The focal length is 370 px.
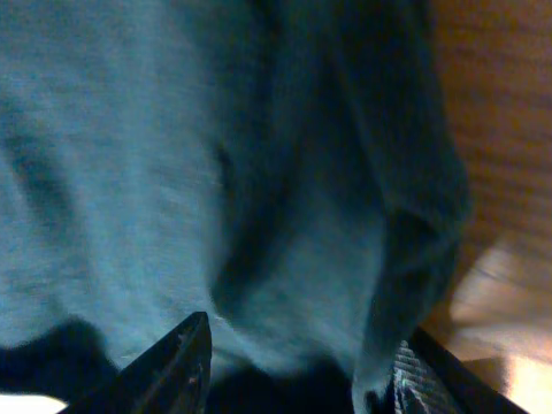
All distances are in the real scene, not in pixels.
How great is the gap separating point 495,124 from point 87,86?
0.279 ft

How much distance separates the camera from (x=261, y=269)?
0.092 metres

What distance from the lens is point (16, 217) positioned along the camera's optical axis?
105mm

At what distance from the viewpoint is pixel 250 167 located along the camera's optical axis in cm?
8.0

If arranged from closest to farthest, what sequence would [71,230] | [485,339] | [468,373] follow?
[468,373], [485,339], [71,230]

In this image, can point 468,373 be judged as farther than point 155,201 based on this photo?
No

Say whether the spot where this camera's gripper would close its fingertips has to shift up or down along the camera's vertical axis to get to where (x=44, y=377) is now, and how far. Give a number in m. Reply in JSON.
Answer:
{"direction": "down", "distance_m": 0.023}

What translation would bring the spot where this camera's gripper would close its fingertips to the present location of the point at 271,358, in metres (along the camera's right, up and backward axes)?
(-0.008, -0.008, -0.011)

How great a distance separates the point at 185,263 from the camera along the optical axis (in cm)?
9.8

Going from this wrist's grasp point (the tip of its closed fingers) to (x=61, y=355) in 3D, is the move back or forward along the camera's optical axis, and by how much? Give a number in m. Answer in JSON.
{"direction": "forward", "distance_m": 0.037}

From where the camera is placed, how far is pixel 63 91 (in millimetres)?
89

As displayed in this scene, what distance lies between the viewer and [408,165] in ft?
0.225

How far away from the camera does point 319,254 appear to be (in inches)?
3.34

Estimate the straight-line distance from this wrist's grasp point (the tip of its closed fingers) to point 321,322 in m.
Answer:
0.007

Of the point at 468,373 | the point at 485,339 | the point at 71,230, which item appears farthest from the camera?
the point at 71,230

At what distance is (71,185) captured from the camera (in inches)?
3.99

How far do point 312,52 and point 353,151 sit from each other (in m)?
0.020

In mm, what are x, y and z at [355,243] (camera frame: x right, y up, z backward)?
(17, -8, -80)

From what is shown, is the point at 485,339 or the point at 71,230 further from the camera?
the point at 71,230

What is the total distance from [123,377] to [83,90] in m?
0.063

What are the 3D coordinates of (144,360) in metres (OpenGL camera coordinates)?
(-0.024, -0.028, -0.069)

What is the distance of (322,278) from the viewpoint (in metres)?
0.087

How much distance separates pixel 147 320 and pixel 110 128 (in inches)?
2.29

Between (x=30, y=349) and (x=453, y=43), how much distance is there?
0.150 metres

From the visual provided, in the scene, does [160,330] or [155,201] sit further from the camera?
[160,330]

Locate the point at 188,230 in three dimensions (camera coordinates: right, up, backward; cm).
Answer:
(-2.1, -0.6, -9.2)
